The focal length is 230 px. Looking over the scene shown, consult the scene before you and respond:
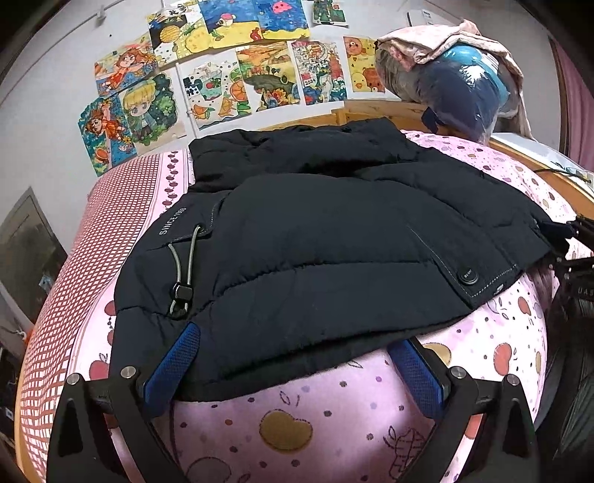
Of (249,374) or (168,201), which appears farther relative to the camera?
(168,201)

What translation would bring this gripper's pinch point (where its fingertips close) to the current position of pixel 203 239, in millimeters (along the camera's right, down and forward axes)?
(-60, -47, 14)

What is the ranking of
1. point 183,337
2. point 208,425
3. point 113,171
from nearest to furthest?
point 208,425 → point 183,337 → point 113,171

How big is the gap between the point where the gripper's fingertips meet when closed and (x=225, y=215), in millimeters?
83

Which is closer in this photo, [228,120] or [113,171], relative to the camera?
[113,171]

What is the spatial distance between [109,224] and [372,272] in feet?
1.290

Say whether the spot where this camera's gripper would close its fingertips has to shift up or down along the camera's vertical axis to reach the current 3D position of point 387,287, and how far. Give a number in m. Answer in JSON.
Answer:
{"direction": "up", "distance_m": 0.020}

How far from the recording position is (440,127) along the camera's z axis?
1.612ft

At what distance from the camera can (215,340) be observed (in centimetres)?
9.7

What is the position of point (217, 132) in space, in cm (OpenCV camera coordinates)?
(-34.7, -57.9, 90.3)

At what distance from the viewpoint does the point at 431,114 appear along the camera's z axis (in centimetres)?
48.3

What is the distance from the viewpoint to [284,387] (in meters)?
0.083

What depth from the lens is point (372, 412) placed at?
2.83 inches

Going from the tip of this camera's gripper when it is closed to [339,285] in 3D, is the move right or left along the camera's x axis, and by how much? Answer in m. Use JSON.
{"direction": "right", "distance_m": 0.023}

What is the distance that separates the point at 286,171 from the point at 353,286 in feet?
0.936

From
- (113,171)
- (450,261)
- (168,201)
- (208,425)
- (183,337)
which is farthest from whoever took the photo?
(113,171)

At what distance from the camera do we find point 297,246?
0.410 feet

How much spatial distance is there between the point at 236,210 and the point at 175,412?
130 millimetres

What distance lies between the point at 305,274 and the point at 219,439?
0.287ft

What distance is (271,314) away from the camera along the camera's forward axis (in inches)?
3.94

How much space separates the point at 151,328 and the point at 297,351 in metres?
0.081

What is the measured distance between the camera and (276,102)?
912 mm

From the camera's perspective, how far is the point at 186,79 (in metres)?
0.695

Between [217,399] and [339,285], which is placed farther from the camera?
[339,285]

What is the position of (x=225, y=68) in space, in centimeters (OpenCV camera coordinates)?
(-29.9, -85.0, 73.0)

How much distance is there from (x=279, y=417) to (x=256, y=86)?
3.807ft

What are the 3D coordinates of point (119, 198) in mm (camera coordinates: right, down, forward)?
(-348, -120, 351)
